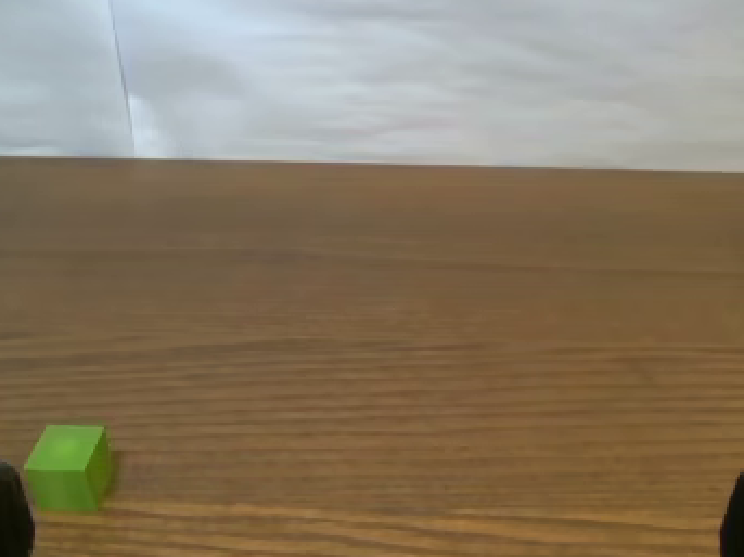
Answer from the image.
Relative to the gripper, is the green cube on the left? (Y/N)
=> Y
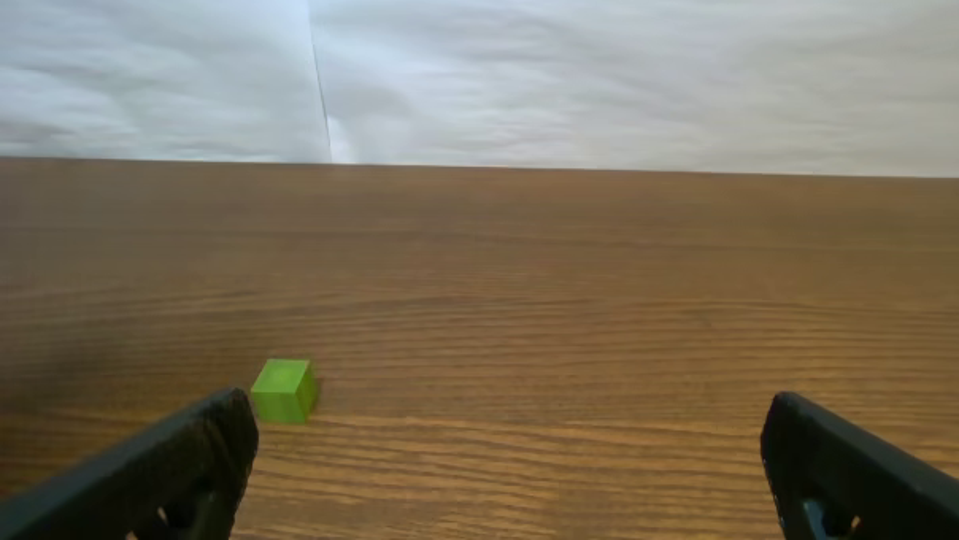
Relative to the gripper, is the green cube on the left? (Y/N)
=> Y
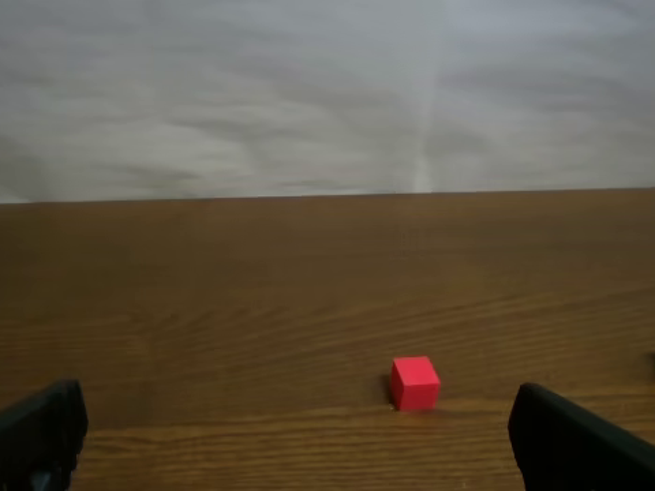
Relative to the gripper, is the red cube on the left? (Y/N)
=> N
